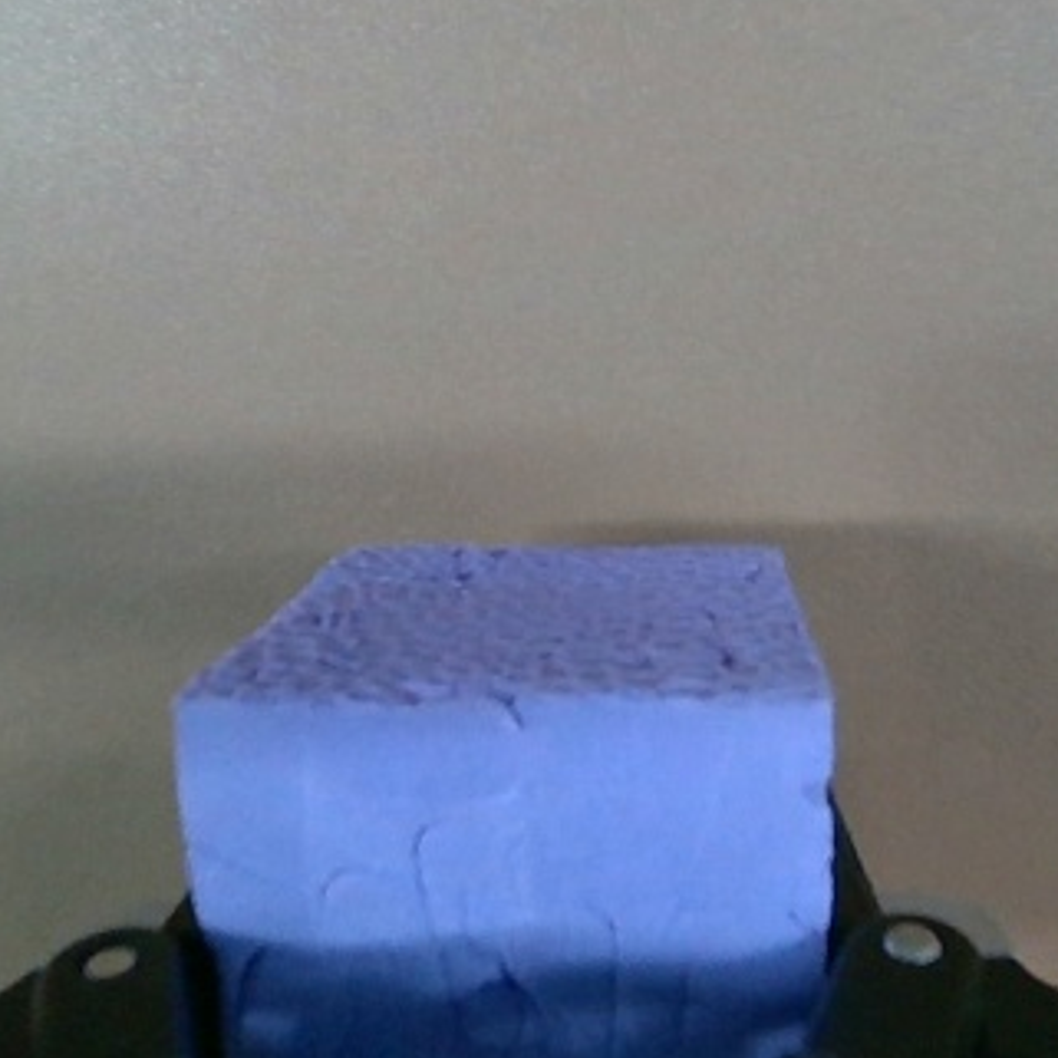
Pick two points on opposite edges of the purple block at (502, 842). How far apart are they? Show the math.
Real span ≈ 5.9 cm
Endpoints: (189, 842), (828, 842)
Span in the image = 828 − 189 = 639 px
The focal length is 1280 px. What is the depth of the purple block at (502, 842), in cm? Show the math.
Depth = focal length × real span ÷ span in the image = 1280 × 5.9 ÷ 639 = 11.8 cm
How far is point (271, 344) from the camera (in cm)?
21.6
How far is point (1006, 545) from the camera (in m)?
0.21
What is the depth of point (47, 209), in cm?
21.7
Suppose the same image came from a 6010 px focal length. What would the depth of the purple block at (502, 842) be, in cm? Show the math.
Depth = focal length × real span ÷ span in the image = 6010 × 5.9 ÷ 639 = 55.5 cm
